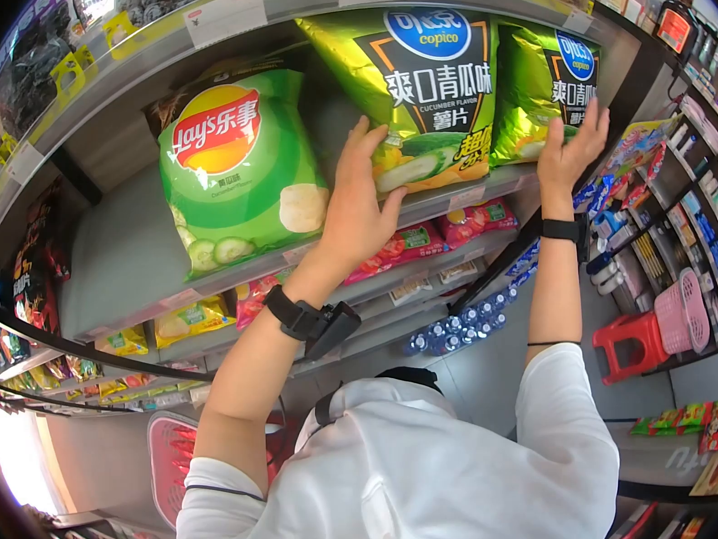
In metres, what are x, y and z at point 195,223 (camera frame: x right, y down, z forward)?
(-0.169, -0.046, 0.250)

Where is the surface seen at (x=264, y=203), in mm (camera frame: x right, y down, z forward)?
(-96, -65, 266)

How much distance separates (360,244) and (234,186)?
0.422ft

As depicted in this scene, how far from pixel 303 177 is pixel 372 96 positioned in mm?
101

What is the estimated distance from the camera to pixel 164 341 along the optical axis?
479mm

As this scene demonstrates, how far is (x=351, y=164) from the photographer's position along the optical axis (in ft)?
0.78

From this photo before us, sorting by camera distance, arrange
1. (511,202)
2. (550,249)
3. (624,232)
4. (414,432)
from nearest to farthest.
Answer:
1. (414,432)
2. (550,249)
3. (511,202)
4. (624,232)

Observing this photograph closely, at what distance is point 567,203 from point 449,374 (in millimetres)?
1179

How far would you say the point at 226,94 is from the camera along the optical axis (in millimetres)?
200

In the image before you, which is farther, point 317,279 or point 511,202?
point 511,202

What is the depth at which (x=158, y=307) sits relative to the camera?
0.949ft

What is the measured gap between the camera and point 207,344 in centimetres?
52.8

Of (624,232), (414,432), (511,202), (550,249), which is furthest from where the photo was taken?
(624,232)

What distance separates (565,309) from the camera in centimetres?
26.9

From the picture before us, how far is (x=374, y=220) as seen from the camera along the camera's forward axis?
252mm

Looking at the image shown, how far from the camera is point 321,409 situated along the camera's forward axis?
1.277ft

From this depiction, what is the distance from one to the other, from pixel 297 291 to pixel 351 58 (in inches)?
8.21

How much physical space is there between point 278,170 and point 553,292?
0.34m

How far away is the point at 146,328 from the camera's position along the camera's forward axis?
51.7 cm

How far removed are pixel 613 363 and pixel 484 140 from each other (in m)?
1.67

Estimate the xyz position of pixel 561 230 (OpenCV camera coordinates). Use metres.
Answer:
(0.255, -0.047, 0.284)

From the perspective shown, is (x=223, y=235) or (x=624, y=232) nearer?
(x=223, y=235)

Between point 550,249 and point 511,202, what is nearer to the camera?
point 550,249
